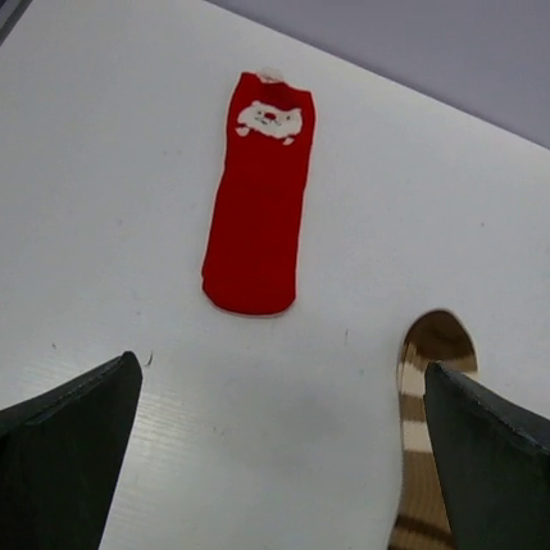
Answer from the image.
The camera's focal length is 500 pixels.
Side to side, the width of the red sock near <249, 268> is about 7.7 centimetres.
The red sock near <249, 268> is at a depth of 43.0 centimetres.
